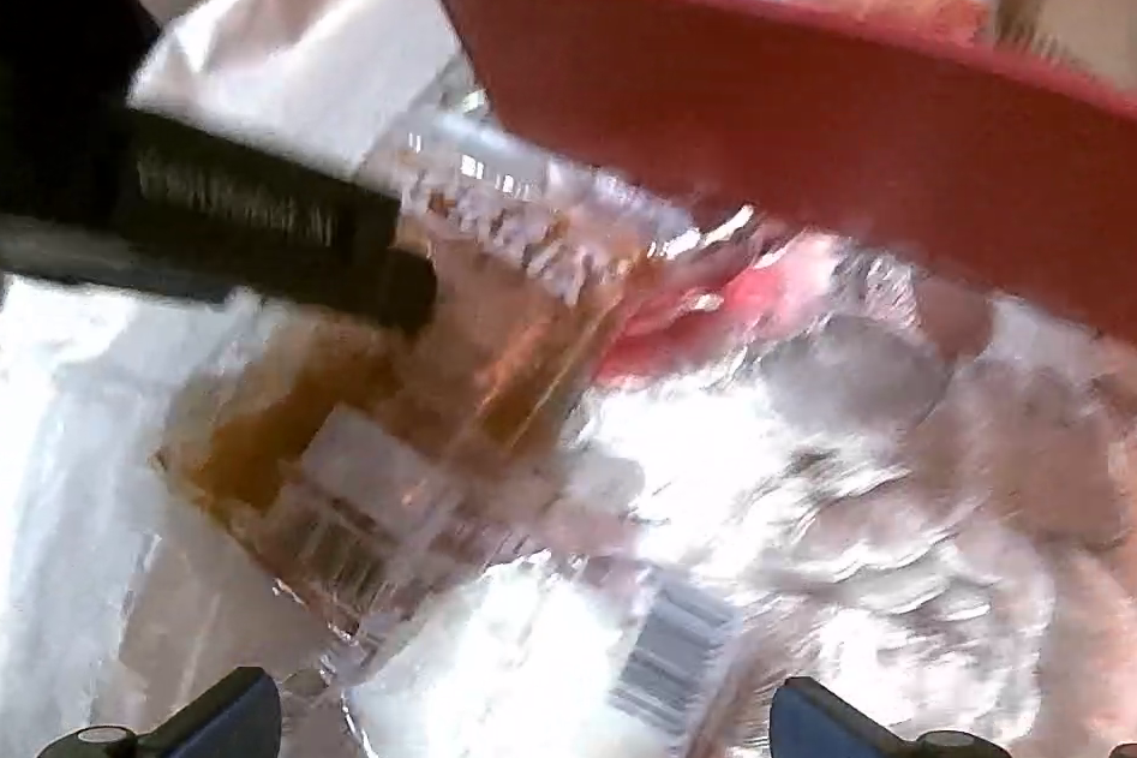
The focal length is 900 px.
Input: Pretend the robot grabs the red box at <1009, 171> and brings it to the barcode at <682, 654>. Does the gripper carry it left or right in the frame?
Output: left
Input: So the gripper opens to 9 mm. Is the barcode at <682, 654> too wide for it?
Output: yes
Input: Say whether the red box at <1009, 171> appears up or down from the barcode at <682, 654> in the image.
Output: up
